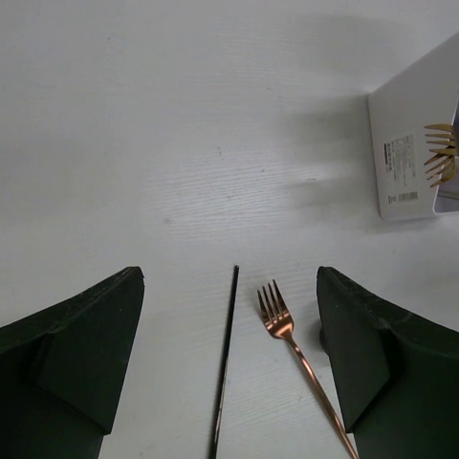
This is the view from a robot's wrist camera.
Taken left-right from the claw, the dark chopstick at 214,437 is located 18mm to the left.
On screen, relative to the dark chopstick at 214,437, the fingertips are higher.
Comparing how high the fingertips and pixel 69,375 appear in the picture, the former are higher.
